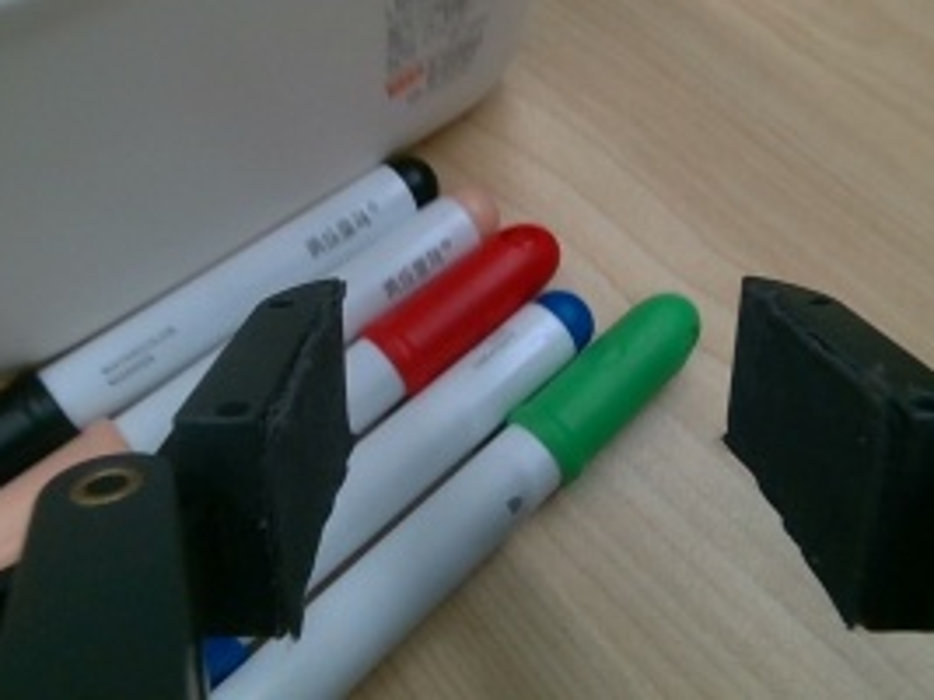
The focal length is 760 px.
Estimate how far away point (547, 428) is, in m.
0.141
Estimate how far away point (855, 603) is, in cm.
7.2
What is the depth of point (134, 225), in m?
0.129
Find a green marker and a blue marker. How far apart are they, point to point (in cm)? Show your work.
Green marker: pixel (557, 421), depth ≈ 14.2 cm
Blue marker: pixel (477, 386), depth ≈ 14.6 cm
Offset in the image plane ≈ 1.6 cm
Depth offset = 14.6 - 14.2 = 0.4 cm
Total distance = √(offset in the image plane² + depth offset²) = √(1.6² + 0.4²) = 1.6 cm
